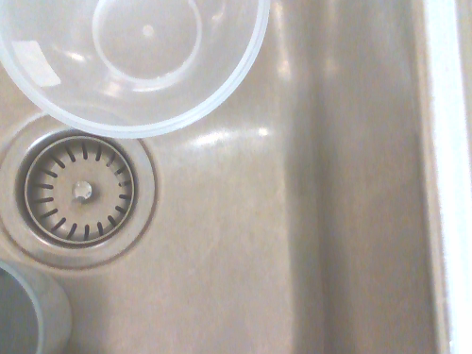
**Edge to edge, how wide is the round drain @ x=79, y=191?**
7.9 centimeters

